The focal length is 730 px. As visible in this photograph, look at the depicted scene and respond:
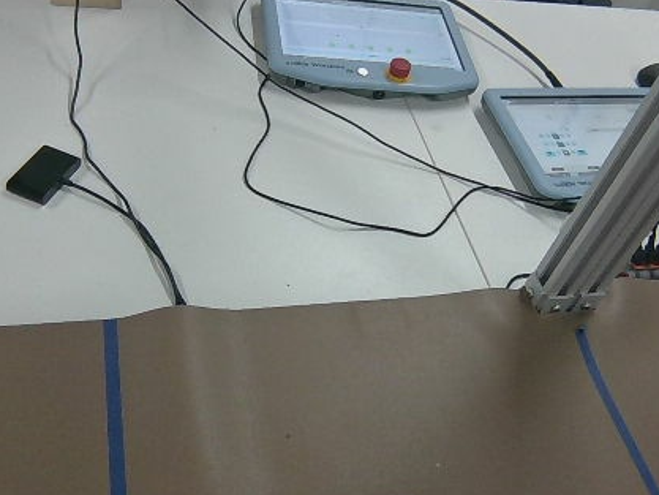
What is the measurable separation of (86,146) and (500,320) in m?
0.51

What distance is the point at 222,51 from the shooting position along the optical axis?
1012mm

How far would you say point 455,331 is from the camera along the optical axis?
0.63 m

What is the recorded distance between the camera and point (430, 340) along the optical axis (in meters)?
0.62

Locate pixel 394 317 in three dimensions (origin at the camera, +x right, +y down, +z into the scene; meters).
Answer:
(0.056, 0.060, 0.627)

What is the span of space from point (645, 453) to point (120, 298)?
49.2 cm

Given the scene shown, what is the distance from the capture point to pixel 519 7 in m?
1.26

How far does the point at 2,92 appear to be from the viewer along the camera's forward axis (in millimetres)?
878

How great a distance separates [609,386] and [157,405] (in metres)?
0.38

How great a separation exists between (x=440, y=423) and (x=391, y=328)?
91 millimetres

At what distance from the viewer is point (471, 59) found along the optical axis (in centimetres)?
112.7

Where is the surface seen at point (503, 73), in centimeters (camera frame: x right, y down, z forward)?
(26.5, -26.5, 111.4)

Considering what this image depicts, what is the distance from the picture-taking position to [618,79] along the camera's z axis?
1161 millimetres

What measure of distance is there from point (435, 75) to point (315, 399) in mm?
603

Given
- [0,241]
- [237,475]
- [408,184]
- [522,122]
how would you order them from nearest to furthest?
[237,475]
[0,241]
[408,184]
[522,122]

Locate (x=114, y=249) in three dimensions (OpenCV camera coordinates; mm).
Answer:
(-220, 2, 758)

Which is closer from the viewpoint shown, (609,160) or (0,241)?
(609,160)

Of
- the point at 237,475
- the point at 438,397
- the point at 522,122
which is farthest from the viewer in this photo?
the point at 522,122

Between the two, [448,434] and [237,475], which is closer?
[237,475]

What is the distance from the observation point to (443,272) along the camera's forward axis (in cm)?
82.2

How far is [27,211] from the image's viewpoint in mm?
768

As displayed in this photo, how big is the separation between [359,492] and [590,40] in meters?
0.97

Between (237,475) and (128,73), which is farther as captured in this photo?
(128,73)
